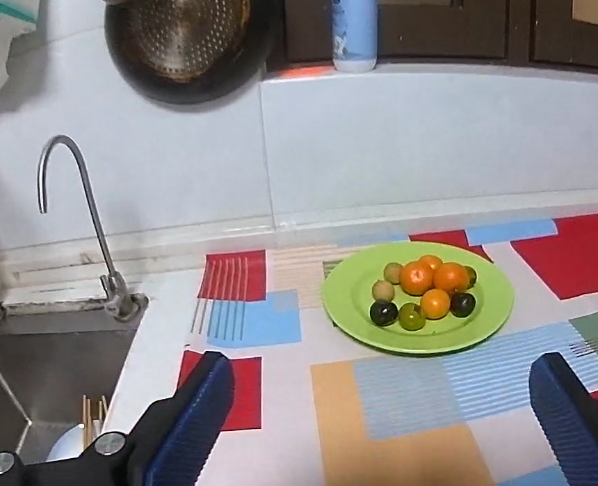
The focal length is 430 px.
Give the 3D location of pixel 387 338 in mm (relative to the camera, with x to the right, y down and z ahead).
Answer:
(86, 96, 411)

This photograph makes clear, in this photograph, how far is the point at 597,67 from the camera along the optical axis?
55.0 centimetres

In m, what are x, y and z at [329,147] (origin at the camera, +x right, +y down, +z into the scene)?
(0.039, -0.125, 0.556)

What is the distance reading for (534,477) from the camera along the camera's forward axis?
10.11 inches

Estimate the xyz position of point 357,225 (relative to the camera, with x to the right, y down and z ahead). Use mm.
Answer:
(81, -25, 592)

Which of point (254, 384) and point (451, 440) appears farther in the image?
point (254, 384)

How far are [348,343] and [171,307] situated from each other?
23.8 centimetres

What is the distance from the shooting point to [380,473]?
293 mm

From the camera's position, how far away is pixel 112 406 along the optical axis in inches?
15.05

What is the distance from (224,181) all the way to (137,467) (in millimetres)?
521

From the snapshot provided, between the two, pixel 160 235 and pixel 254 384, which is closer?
pixel 254 384

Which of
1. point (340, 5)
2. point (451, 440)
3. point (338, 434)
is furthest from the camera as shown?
point (340, 5)

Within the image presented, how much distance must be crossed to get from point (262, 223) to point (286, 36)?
265mm

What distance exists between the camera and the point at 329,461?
0.310 m

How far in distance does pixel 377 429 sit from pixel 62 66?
1.896 ft

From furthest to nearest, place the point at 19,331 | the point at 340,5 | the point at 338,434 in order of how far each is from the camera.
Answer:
1. the point at 19,331
2. the point at 340,5
3. the point at 338,434

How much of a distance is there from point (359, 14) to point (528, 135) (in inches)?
11.84

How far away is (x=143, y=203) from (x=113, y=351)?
208 mm

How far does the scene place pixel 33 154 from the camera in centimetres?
54.2

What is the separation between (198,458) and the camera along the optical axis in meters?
0.092

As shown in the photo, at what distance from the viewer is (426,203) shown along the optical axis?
0.595m

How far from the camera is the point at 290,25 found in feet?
1.767

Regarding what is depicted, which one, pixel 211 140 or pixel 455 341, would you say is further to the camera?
pixel 211 140
